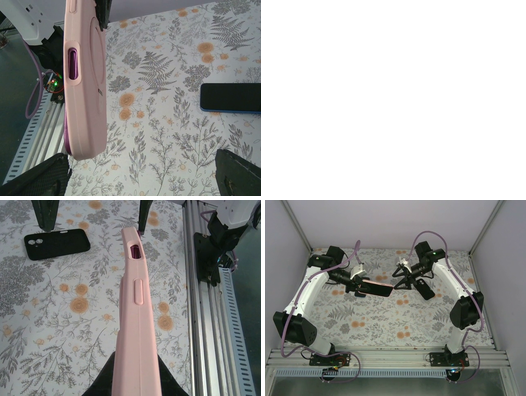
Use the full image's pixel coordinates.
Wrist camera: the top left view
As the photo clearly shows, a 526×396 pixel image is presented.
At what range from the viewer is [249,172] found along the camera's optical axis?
0.064 metres

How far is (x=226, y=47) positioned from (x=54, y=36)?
426 millimetres

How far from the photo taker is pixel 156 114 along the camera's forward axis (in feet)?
1.292

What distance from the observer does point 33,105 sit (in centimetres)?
52.5

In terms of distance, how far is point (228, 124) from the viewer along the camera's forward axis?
1.098 feet

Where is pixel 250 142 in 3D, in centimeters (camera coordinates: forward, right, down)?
(30.6, 22.0, 8.1)

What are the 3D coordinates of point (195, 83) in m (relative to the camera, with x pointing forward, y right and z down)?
(0.407, 0.155, -0.033)

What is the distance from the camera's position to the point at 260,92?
34.0 cm

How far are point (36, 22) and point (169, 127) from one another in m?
0.359

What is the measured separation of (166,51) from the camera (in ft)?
1.613

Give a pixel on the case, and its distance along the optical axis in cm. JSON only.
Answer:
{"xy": [86, 82], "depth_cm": 9.9}

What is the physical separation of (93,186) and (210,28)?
0.501 metres

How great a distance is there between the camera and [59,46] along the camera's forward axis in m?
0.432

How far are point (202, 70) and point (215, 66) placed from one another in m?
0.033

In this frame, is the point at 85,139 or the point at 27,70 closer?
the point at 85,139

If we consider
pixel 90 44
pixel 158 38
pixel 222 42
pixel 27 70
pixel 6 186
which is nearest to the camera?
pixel 6 186

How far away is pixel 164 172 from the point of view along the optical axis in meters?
0.324

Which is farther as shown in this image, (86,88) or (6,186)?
(86,88)
